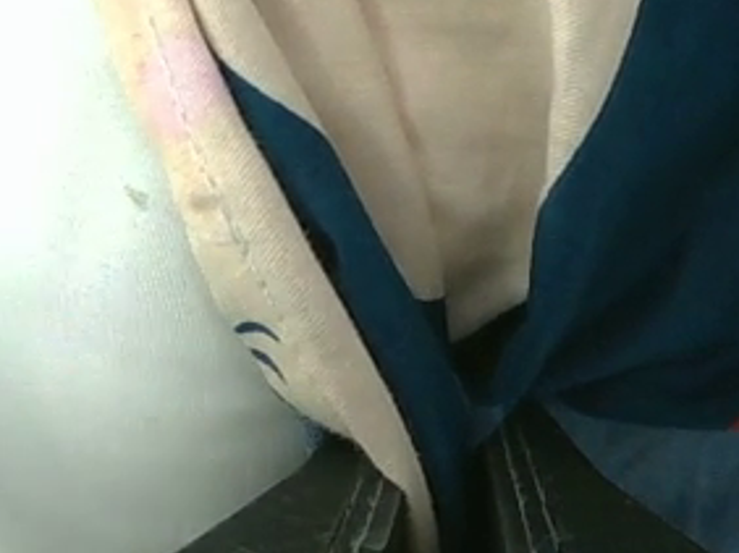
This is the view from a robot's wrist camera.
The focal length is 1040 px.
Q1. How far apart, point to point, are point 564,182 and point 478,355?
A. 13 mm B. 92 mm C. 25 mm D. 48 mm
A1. C

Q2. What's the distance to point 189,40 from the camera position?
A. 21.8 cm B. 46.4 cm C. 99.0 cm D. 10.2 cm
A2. D

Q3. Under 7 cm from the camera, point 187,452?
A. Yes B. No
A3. B

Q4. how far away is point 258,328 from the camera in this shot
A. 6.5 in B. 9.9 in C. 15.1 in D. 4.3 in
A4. D

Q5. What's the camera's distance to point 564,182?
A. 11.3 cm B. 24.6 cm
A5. A

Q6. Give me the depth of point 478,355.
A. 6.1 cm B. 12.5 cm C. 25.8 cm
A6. B

